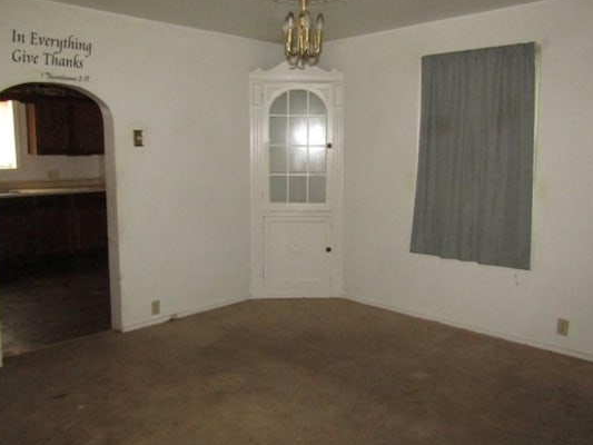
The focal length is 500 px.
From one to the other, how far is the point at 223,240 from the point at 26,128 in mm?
3840

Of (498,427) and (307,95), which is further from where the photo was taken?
(307,95)

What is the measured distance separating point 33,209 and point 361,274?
433 centimetres

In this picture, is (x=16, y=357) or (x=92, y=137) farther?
(x=92, y=137)

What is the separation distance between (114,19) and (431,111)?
107 inches

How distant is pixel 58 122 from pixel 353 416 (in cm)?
600

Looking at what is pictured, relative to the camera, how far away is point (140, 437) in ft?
9.04

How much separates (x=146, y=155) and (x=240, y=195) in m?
1.09

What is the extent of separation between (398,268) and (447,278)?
510 millimetres

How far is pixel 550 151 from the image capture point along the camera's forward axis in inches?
144

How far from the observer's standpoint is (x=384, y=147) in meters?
4.72

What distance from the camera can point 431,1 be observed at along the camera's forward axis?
3.66 metres

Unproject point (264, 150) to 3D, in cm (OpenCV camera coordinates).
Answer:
(-33, -73, 509)

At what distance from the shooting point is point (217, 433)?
2788 mm

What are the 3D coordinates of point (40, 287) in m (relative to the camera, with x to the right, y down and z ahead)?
(-2.84, 0.72, 5.68)

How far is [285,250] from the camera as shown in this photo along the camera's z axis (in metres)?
5.19

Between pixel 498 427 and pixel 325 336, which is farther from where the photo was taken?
pixel 325 336

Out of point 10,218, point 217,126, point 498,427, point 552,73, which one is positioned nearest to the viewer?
point 498,427

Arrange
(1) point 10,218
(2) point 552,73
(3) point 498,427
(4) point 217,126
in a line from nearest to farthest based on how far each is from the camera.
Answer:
(3) point 498,427 < (2) point 552,73 < (4) point 217,126 < (1) point 10,218

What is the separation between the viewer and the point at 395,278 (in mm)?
4778

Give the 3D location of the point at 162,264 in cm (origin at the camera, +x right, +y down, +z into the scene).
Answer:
(-119, 37, 453)

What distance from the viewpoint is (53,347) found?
400 centimetres

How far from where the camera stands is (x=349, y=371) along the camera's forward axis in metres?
3.53
